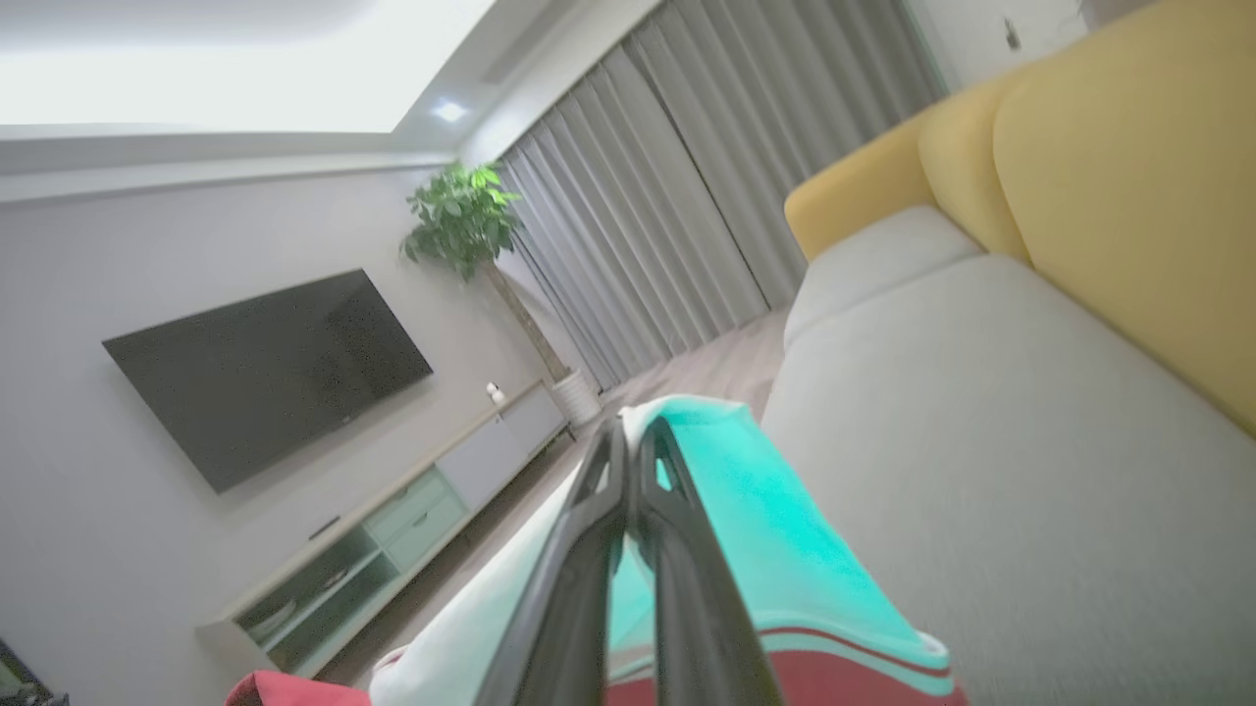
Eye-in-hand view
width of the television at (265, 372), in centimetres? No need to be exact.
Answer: 74 centimetres.
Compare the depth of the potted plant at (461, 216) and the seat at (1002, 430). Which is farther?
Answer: The potted plant.
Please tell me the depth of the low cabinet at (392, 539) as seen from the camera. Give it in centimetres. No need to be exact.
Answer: 213 centimetres.
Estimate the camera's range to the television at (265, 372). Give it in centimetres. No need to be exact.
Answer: 220 centimetres.
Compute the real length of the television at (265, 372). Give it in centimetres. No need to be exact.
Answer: 123 centimetres.
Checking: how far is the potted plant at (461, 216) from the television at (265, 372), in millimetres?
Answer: 1602 millimetres.
